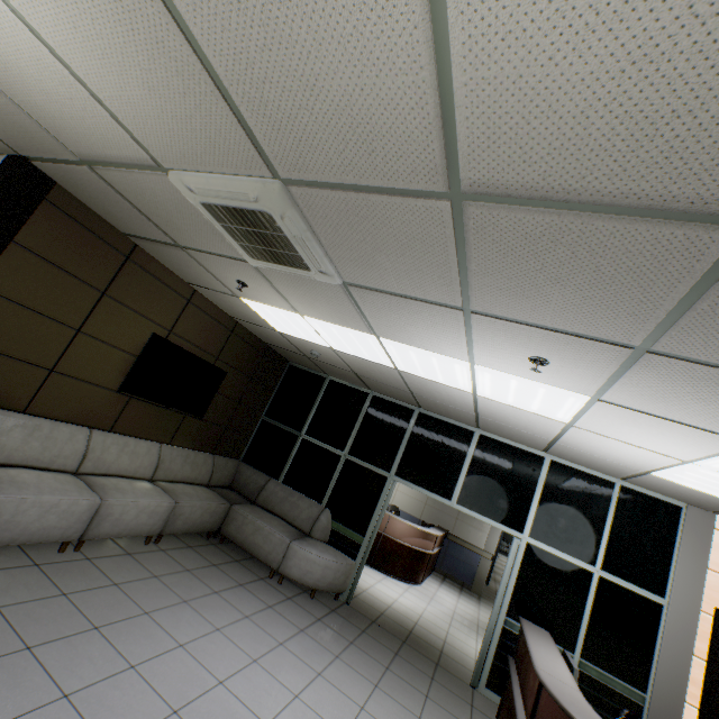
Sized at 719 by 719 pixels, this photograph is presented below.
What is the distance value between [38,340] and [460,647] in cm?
729

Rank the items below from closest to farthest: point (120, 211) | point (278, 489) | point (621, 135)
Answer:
point (621, 135), point (120, 211), point (278, 489)

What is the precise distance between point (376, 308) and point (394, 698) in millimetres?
4086

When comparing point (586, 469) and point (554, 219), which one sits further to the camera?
point (586, 469)

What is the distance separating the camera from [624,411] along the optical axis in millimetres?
2908

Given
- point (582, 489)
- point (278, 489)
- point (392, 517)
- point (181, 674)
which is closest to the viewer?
point (181, 674)

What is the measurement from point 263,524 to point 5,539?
3061 millimetres

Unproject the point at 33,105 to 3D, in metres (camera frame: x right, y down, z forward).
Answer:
(-2.12, -1.66, 2.34)

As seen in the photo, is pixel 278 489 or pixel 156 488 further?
pixel 278 489

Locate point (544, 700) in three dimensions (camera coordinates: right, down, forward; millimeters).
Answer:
(1365, 2519, 2656)

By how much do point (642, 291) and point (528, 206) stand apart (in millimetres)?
686

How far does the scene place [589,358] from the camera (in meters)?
2.37

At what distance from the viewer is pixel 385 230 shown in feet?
6.58

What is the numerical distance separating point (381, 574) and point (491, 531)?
4.26m

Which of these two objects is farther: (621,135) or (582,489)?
(582,489)

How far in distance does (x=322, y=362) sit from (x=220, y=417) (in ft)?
6.77

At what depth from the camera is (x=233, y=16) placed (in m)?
1.24

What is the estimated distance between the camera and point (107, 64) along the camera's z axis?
67.5 inches

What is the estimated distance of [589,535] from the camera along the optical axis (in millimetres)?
5004

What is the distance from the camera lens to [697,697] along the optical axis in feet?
13.5

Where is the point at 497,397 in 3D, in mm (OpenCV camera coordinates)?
(1509, 413, 3941)

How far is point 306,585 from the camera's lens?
205 inches

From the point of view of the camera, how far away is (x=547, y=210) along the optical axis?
1444 millimetres
